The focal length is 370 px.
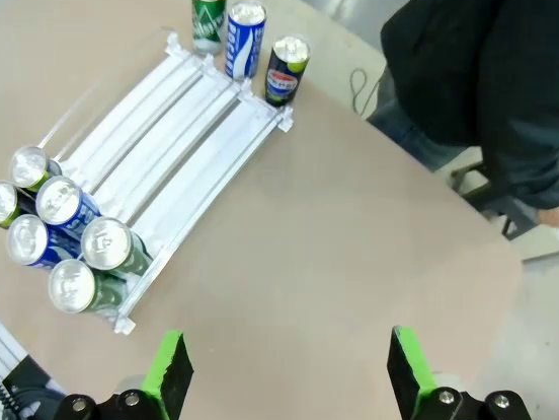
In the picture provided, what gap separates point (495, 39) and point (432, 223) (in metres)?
0.301

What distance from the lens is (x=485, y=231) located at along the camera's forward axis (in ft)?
1.804

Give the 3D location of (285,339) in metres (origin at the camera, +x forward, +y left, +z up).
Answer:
(0.461, -0.006, -0.169)

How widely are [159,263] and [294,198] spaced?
20.4 centimetres

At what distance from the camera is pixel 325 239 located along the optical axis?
50.4 cm

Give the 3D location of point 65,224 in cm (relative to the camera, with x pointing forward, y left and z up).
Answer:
(32.9, 21.8, -1.4)

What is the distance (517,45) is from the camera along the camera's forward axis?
29.2 centimetres

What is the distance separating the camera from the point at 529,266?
90.0 cm

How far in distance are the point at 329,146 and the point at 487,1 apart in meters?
0.308

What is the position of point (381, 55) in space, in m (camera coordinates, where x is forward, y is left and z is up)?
(1.749, -0.523, 0.810)

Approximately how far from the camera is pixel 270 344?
1.497ft

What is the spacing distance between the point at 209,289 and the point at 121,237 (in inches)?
6.54

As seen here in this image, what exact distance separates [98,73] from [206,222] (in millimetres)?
314

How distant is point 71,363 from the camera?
40.8cm

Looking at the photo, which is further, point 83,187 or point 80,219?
point 83,187

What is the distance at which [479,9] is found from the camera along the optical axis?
1.082ft

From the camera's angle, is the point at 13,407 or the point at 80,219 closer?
the point at 80,219

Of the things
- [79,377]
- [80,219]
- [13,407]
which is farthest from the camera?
[13,407]

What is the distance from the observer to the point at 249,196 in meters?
0.504

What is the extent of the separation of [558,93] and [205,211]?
1.478 ft

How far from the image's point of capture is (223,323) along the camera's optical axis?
0.455 meters

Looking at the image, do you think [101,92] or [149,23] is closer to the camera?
[101,92]

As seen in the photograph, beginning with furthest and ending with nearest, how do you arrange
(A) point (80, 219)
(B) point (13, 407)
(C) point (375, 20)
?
(C) point (375, 20), (B) point (13, 407), (A) point (80, 219)
